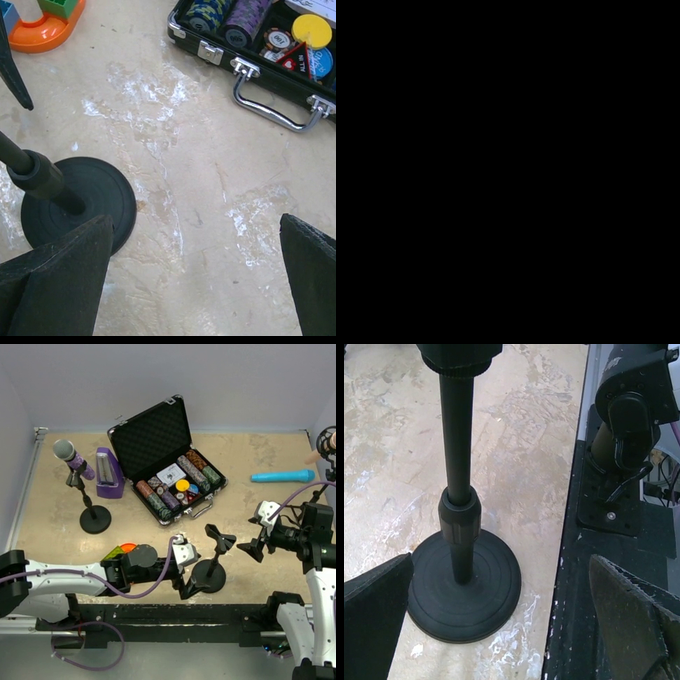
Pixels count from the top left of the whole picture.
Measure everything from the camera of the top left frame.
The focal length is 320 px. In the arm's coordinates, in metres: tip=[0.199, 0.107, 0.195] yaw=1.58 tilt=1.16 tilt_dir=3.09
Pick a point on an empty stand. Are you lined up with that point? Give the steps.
Empty stand: pixel (77, 202)
Going straight down, the gripper lands at: (173, 272)
Offset right in the image ~ -0.088 m
Offset up in the image ~ 0.057 m
Image right, in the arm's axes = (cos(yaw), sin(yaw)) = (cos(1.58), sin(1.58)) = (-0.009, 1.000)
Image up, in the arm's axes = (-sin(yaw), cos(yaw)) = (-1.000, -0.009)
Move = offset right * image right + offset up * image up = -0.088 * (-0.009, 1.000) + 0.057 * (-1.000, -0.009) = (-0.056, -0.089) m
Goal = tip + move = (0.199, 0.107) + (-0.056, -0.089) = (0.143, 0.018) m
Distance to move = sqrt((-0.056)**2 + (-0.089)**2) = 0.105 m
Lined up (within 0.02 m)? 0.105 >= 0.02, so no
